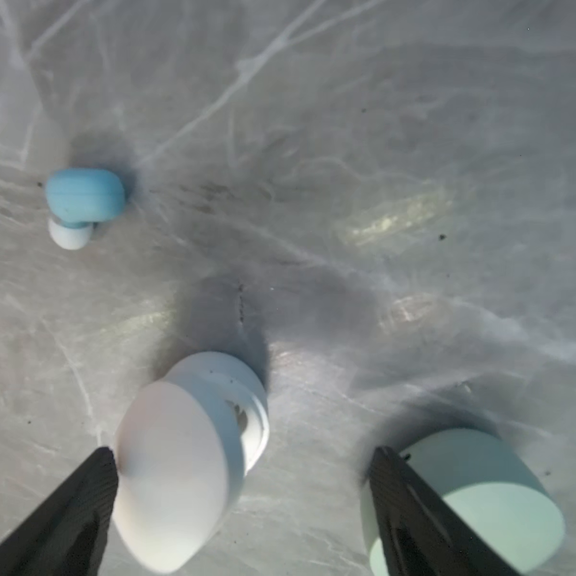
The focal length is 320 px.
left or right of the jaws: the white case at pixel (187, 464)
left
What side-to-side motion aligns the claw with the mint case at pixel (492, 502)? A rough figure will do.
0.07 m right
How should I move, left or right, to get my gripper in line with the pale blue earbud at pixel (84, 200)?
left
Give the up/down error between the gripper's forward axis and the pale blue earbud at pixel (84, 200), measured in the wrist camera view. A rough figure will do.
0.07 m up
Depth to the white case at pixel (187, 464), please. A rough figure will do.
0.09 m
